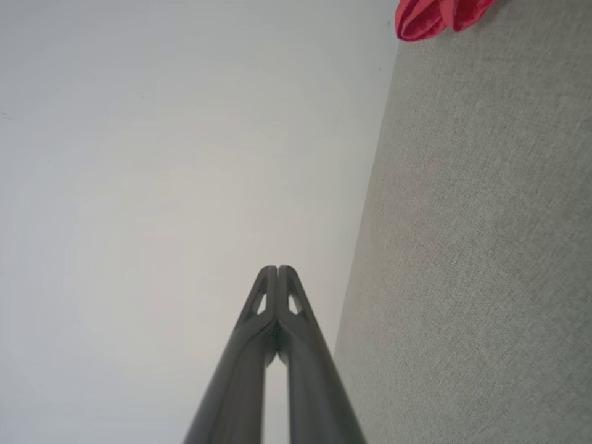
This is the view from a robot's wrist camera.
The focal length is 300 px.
[request] What is the depth separation between the spot at (483, 258) and the spot at (419, 218), the farther of the two? (in cm)
[reply] Estimated 7.2 cm.
[request] I want to know how far the spot at (61, 251) is from the camera. (in cm)
[reply] Roughly 62.1 cm.
[request] Depth reading at the spot at (118, 182)? (in cm)
[reply] That's 57.1 cm.
[request] Is the separation between the spot at (140, 150) and the camera under 100 cm? True or false?
[reply] True
